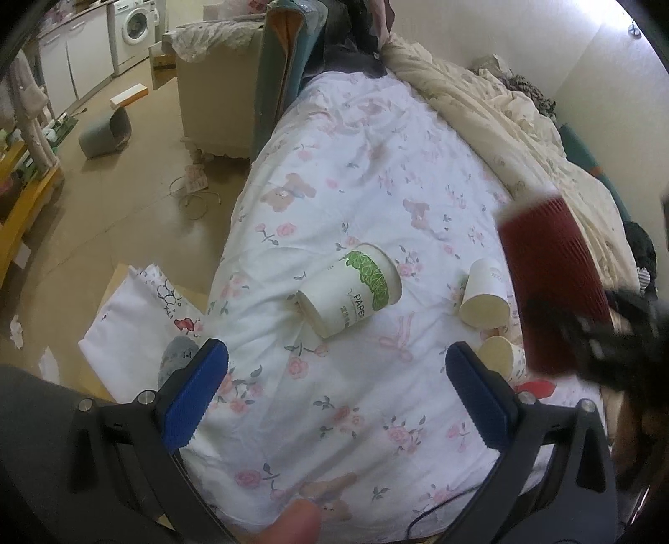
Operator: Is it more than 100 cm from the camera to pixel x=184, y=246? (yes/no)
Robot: No
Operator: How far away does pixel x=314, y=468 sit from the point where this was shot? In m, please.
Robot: 0.173 m from the camera.
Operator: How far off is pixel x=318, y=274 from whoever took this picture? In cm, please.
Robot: About 23.2 cm.
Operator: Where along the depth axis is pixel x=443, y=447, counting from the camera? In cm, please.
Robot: The depth is 22.3 cm.
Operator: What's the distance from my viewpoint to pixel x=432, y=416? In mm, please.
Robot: Maybe 241 mm.
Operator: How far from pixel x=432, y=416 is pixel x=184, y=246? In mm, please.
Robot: That's roughly 817 mm.
